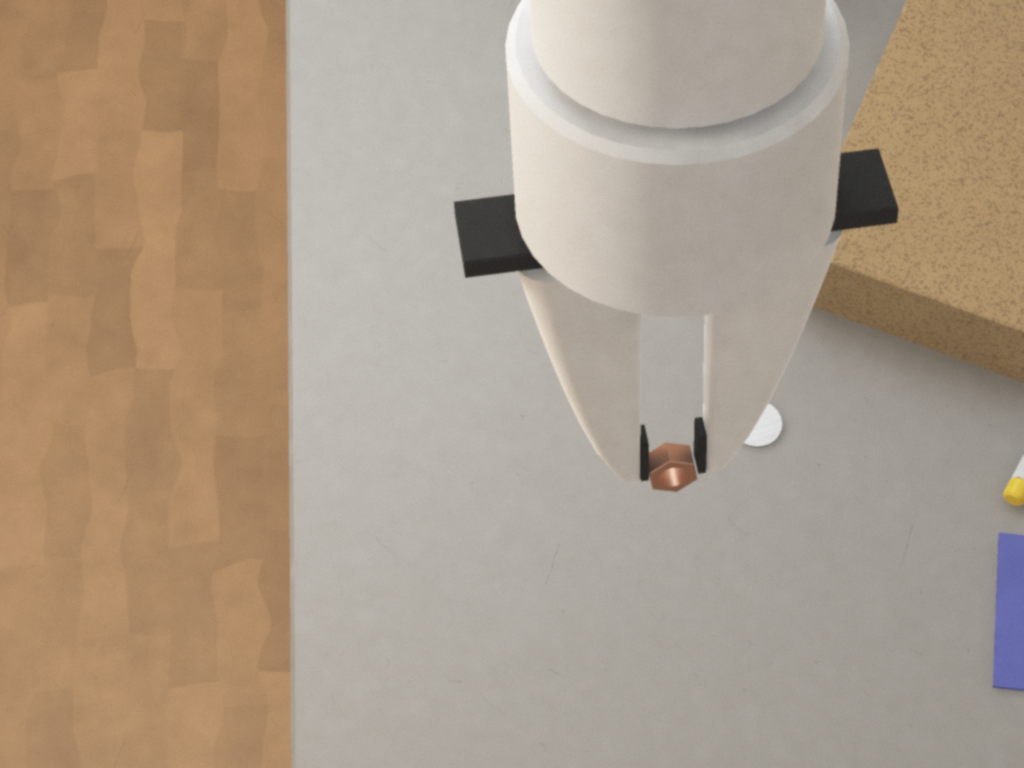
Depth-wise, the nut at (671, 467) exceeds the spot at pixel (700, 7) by 16.5 cm.
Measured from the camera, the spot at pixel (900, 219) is 102.5 cm away.
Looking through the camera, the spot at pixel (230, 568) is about 179.7 cm away.
